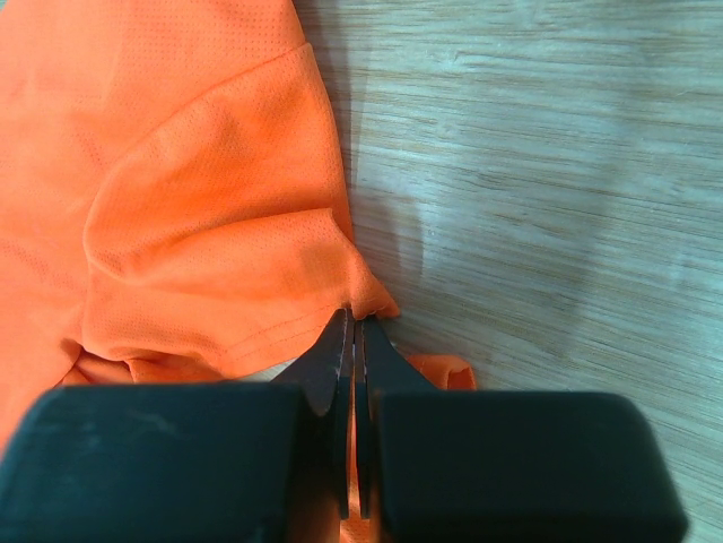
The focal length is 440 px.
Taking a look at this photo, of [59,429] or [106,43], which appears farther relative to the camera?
[106,43]

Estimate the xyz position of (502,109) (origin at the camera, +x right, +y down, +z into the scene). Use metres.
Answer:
(0.035, -0.041, 0.112)

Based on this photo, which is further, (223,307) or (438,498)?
(223,307)

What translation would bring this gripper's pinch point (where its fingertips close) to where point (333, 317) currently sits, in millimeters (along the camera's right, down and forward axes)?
(-6, -4, -14)

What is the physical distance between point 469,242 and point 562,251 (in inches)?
0.97

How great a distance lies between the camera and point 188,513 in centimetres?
2.9

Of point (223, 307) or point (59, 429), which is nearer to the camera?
point (59, 429)

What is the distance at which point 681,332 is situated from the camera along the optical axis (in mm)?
104

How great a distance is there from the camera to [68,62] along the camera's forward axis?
135 millimetres

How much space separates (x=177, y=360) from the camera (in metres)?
0.188

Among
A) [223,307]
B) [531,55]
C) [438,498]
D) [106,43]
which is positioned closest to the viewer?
[438,498]

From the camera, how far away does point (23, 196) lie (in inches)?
6.62

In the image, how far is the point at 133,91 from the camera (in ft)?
0.421

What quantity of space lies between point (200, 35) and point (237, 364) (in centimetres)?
11.6

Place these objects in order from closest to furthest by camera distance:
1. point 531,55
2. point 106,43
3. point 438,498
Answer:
point 438,498, point 531,55, point 106,43

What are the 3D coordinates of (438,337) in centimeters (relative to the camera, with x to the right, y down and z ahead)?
(2.4, 2.1, 14.0)

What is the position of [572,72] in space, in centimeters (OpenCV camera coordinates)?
(4.8, -4.6, 10.1)

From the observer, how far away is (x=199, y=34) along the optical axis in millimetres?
118

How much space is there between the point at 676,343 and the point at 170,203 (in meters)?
0.153

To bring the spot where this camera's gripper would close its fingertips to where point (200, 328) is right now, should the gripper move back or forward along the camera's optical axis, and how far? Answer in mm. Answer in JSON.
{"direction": "forward", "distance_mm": 24}

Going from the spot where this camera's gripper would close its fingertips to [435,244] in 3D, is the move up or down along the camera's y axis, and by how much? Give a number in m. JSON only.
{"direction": "up", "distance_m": 0.026}

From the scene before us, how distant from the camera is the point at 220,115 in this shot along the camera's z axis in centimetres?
12.8

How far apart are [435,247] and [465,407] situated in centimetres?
10.0

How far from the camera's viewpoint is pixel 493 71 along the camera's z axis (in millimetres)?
110

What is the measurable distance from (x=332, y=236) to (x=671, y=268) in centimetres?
8.7

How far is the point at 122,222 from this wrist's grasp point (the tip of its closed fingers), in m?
0.089

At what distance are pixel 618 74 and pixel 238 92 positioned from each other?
96mm
